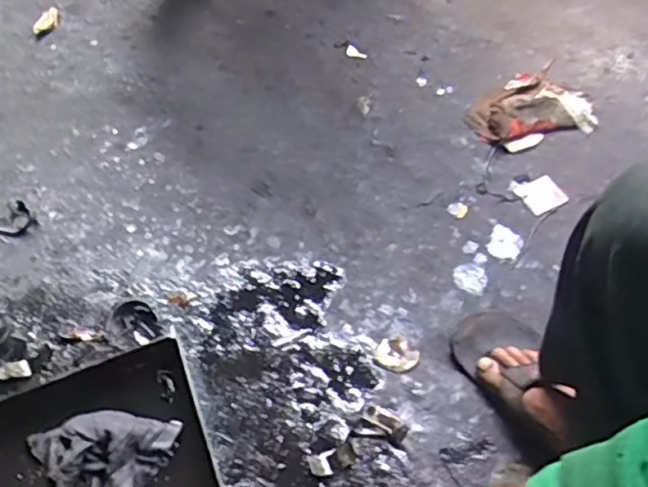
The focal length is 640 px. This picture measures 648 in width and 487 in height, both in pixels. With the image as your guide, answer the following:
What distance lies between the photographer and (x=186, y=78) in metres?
1.23

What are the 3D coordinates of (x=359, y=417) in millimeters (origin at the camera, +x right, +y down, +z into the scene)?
(45, 221, 812)

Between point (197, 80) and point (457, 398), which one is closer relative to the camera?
point (457, 398)

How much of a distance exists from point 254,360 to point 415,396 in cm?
22.1

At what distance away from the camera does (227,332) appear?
2.935 ft

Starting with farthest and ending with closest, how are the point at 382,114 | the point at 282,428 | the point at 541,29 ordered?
the point at 541,29
the point at 382,114
the point at 282,428

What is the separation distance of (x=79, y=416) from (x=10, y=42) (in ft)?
2.86

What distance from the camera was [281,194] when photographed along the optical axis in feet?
3.43

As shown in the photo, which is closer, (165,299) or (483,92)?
(165,299)

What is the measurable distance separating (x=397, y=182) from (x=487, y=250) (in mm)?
189

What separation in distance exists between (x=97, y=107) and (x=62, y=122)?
6.8 centimetres

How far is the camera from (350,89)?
1195 millimetres

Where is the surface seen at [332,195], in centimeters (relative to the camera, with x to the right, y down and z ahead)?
(1.4, -7.9, 104.2)

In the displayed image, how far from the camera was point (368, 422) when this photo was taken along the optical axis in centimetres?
80.6

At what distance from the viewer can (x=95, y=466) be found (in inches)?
29.89

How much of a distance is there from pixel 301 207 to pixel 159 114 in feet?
1.12

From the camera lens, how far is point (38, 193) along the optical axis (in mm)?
1056

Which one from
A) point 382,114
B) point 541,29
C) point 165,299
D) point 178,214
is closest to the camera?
point 165,299

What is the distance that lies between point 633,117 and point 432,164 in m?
0.36

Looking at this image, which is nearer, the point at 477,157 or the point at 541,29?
the point at 477,157

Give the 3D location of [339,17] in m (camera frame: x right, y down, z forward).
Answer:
(0.032, -0.470, 1.334)

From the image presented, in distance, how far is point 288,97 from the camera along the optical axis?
3.904ft

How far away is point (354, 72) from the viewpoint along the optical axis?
1.22m
